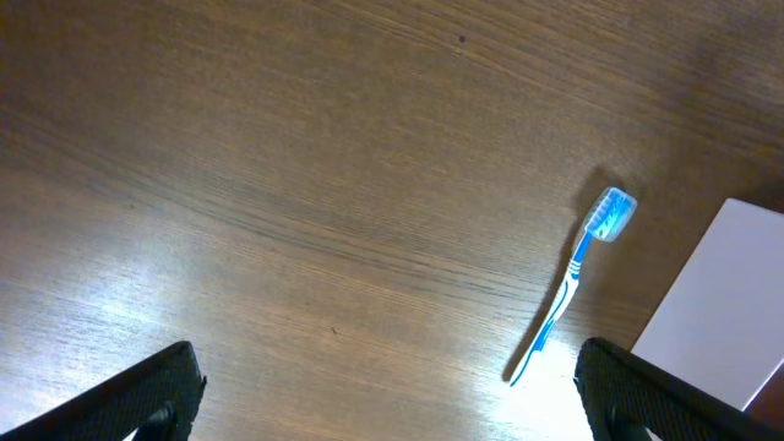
> If the end effector travels 400 millimeters straight along where it's pointed, does it stop short of the blue toothbrush? Return JSON.
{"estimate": false}
